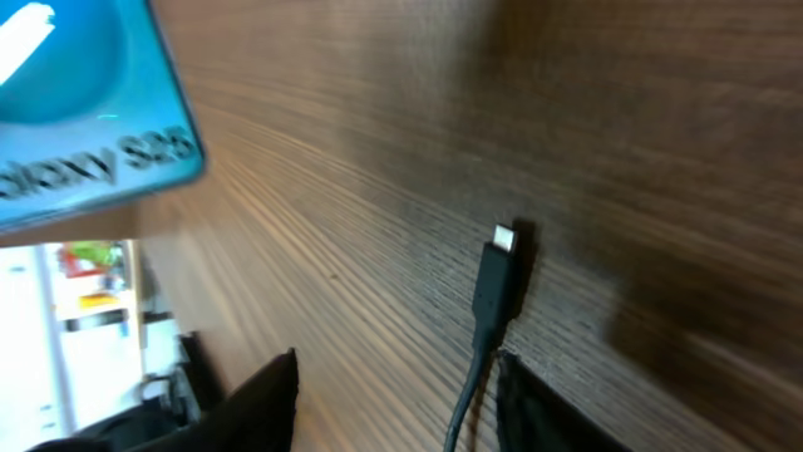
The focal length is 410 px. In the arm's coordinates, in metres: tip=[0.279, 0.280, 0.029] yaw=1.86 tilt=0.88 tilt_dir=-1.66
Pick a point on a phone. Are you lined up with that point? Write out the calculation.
Phone: at (102, 145)
Where the gripper would land, going straight down: (498, 330)
Error right in the image ≈ -0.064 m
Error up in the image ≈ 0.054 m
Image right, in the arm's axes = (cos(yaw), sin(yaw)) = (cos(1.86), sin(1.86)) = (-0.285, 0.958)
Image up, in the arm's axes = (-sin(yaw), cos(yaw)) = (-0.958, -0.285)
Move = error right × image right + error up × image up = -0.064 × (-0.285, 0.958) + 0.054 × (-0.958, -0.285) = (-0.033, -0.077) m
Goal = tip + move = (0.279, 0.280) + (-0.033, -0.077) = (0.246, 0.203) m
Length of the move = √((-0.033)² + (-0.077)²) = 0.084 m
Lined up (within 0.02 m)? 0.084 ≥ 0.02, so no
